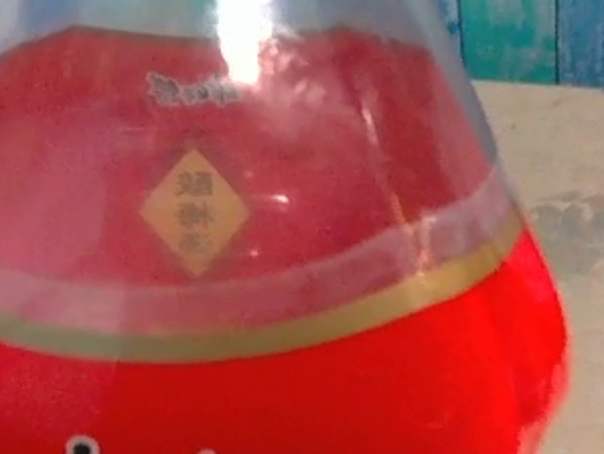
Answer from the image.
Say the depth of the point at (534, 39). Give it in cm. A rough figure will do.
about 70 cm
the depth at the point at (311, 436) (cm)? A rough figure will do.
about 5 cm
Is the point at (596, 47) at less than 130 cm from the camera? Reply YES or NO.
YES
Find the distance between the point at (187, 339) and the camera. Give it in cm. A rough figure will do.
about 5 cm
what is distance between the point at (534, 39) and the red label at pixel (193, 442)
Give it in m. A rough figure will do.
about 0.70 m
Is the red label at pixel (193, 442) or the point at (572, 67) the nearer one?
the red label at pixel (193, 442)
